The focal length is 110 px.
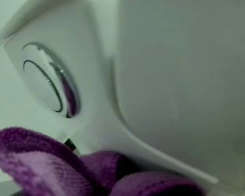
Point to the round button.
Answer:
[49,86]

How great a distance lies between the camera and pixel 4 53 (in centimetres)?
18.0

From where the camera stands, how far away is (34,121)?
0.294 metres

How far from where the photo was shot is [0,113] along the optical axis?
18.2 cm

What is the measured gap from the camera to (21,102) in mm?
245

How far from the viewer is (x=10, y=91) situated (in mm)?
207

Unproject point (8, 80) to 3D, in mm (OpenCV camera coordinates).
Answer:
(-306, -65, 201)

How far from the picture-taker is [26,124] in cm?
26.3

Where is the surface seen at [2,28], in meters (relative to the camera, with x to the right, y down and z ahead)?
(-0.289, -0.211, 0.159)

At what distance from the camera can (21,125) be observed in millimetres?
249

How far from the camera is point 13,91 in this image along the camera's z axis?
218 mm

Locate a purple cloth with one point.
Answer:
(66, 184)
